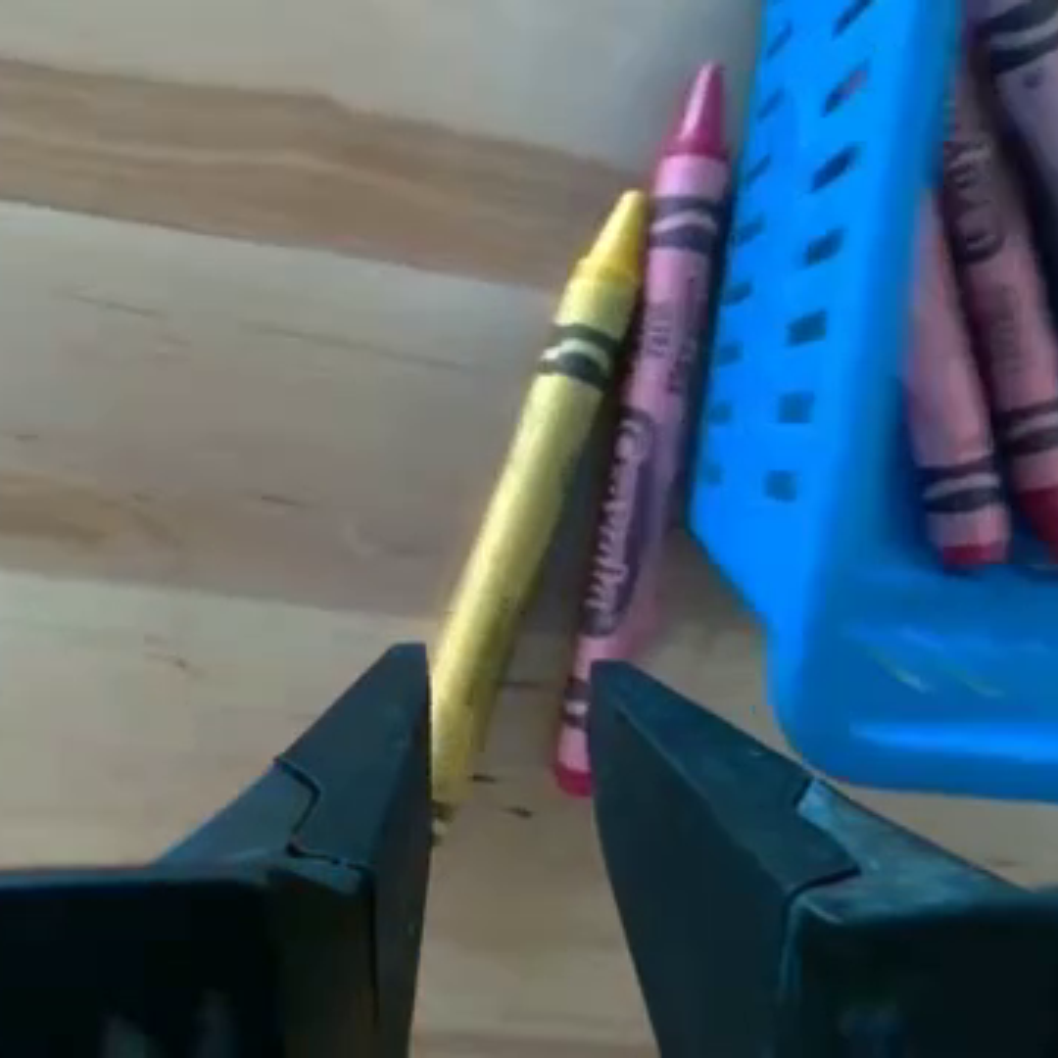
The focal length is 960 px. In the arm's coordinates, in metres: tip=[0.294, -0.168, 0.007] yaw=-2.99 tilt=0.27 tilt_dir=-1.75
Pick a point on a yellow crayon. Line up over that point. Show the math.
Yellow crayon: pixel (521, 515)
Going straight down, the gripper lands at: (516, 657)
Error right in the picture ~ 0.000 m
Error up in the picture ~ 0.018 m
Picture right, in the arm's axes = (cos(yaw), sin(yaw)) = (cos(-2.99), sin(-2.99)) = (-0.989, -0.151)
Picture up, in the arm's axes = (-sin(yaw), cos(yaw)) = (0.151, -0.989)
Move = error right * picture right + error up * picture up = 0.000 * (-0.989, -0.151) + 0.018 * (0.151, -0.989) = (0.003, -0.018) m
Goal = tip + move = (0.294, -0.168) + (0.003, -0.018) = (0.297, -0.186) m
Distance to move = sqrt(0.003**2 + (-0.018)**2) = 0.018 m
Lined up before the move (within 0.02 m)? 0.018 < 0.02, so yes
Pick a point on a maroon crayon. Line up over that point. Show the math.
Maroon crayon: pixel (630, 471)
Going straight down, the gripper lands at: (516, 657)
Error right in the picture ~ 0.014 m
Error up in the picture ~ 0.024 m
Picture right, in the arm's axes = (cos(yaw), sin(yaw)) = (cos(-2.99), sin(-2.99)) = (-0.989, -0.151)
Picture up, in the arm's axes = (-sin(yaw), cos(yaw)) = (0.151, -0.989)
Move = error right * picture right + error up * picture up = 0.014 * (-0.989, -0.151) + 0.024 * (0.151, -0.989) = (-0.010, -0.026) m
Goal = tip + move = (0.294, -0.168) + (-0.010, -0.026) = (0.284, -0.194) m
Distance to move = sqrt((-0.010)**2 + (-0.026)**2) = 0.028 m
Lined up before the move (within 0.02 m)? 0.028 >= 0.02, so no
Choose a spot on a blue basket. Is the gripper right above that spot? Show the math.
Blue basket: pixel (812, 439)
Going straight down, the gripper lands at: (516, 657)
Error right in the picture ~ 0.016 m
Error up in the picture ~ 0.029 m
Picture right, in the arm's axes = (cos(yaw), sin(yaw)) = (cos(-2.99), sin(-2.99)) = (-0.989, -0.151)
Picture up, in the arm's axes = (-sin(yaw), cos(yaw)) = (0.151, -0.989)
Move = error right * picture right + error up * picture up = 0.016 * (-0.989, -0.151) + 0.029 * (0.151, -0.989) = (-0.011, -0.031) m
Goal = tip + move = (0.294, -0.168) + (-0.011, -0.031) = (0.283, -0.199) m
Distance to move = sqrt((-0.011)**2 + (-0.031)**2) = 0.033 m
Lined up (within 0.02 m)? 0.033 >= 0.02, so no
